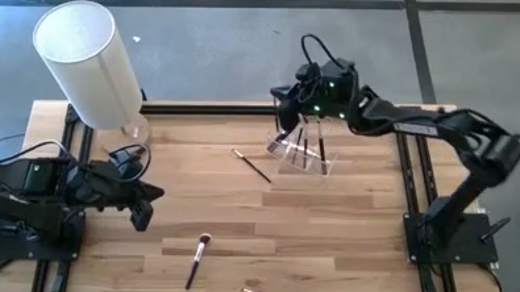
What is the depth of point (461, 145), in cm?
71.1
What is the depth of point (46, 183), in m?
0.70
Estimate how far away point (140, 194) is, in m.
0.81
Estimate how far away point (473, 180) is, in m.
0.76
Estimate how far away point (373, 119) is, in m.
0.82
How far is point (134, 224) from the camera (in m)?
0.78
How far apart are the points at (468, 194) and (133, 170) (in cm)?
63.1
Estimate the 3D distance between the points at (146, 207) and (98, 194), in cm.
10.2
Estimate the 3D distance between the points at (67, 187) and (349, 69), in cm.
57.1
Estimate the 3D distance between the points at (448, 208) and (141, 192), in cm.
62.6
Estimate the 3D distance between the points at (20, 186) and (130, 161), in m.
0.19
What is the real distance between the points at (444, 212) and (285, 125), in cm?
38.4
